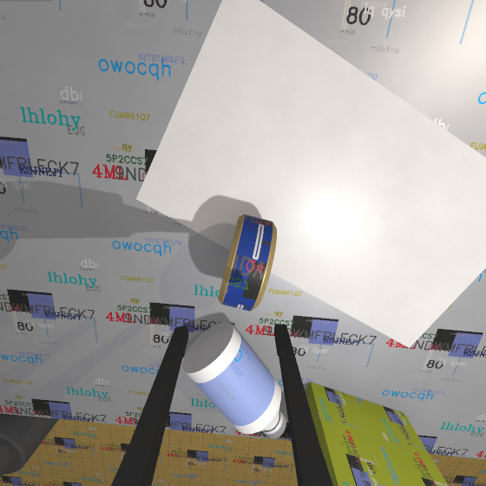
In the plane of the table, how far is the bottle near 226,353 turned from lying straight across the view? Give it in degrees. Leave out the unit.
56
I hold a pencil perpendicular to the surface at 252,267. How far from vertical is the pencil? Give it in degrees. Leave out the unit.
18
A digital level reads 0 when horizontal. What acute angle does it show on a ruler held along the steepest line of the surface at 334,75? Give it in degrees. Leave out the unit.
0
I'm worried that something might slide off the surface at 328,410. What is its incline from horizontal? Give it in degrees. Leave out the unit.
90
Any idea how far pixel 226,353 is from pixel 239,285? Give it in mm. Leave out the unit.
94
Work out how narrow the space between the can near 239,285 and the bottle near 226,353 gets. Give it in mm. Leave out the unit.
42
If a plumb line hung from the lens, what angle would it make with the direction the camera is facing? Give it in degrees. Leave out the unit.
18
